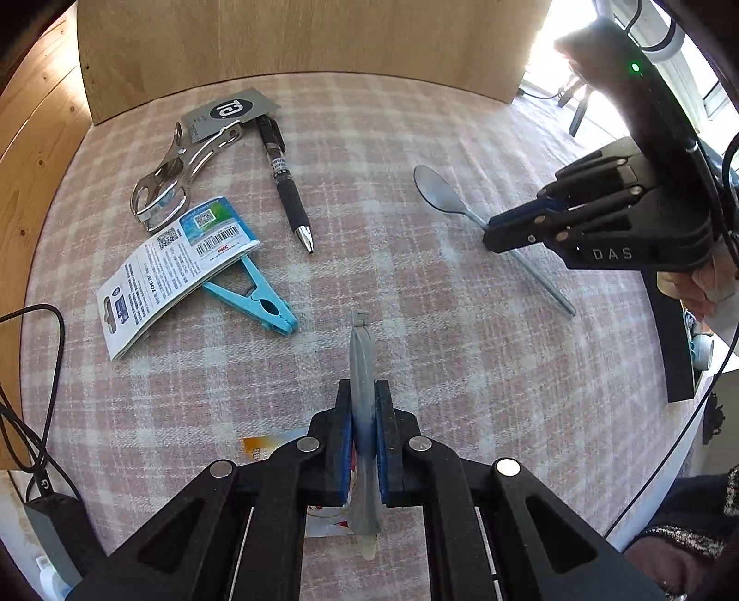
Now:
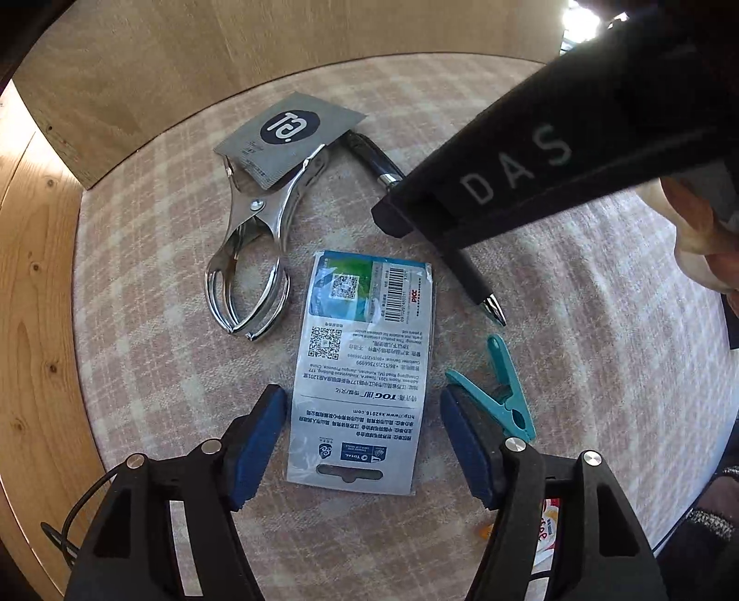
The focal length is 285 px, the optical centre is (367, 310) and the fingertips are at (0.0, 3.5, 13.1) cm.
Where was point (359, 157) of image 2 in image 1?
[260, 133]
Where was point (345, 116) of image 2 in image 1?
[269, 106]
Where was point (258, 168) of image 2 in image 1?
[195, 130]
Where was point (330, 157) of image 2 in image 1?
[244, 132]
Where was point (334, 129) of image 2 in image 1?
[256, 113]
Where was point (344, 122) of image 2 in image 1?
[266, 110]
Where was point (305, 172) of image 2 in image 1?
[220, 137]
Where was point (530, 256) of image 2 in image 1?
[365, 214]
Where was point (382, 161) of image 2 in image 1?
[275, 137]
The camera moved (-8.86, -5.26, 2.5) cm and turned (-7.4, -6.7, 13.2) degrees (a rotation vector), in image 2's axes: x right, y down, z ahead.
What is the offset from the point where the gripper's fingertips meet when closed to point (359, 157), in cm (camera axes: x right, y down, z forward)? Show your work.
Same point in image 1: (260, 133)
Lens distortion: too large to triangulate
Estimated depth ≈ 14.6 cm
Right of the camera ≈ -0.5 cm
Down from the camera ≈ -8.7 cm
Offset = (right, down, depth) - fingertips = (-0.5, -8.7, 14.6) - (0.0, 3.5, 13.1) = (-0.5, -12.2, 1.5) cm
Would closing now pinch that exact spot? no
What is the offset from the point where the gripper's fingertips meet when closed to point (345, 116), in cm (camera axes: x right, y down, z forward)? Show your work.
Same point in image 1: (269, 106)
Lens distortion: too large to triangulate
Estimated depth ≈ 14.8 cm
Right of the camera ≈ -1.4 cm
Down from the camera ≈ -12.1 cm
Offset = (right, down, depth) - fingertips = (-1.4, -12.1, 14.8) - (0.0, 3.5, 13.1) = (-1.4, -15.6, 1.7) cm
Would closing now pinch that exact spot? no
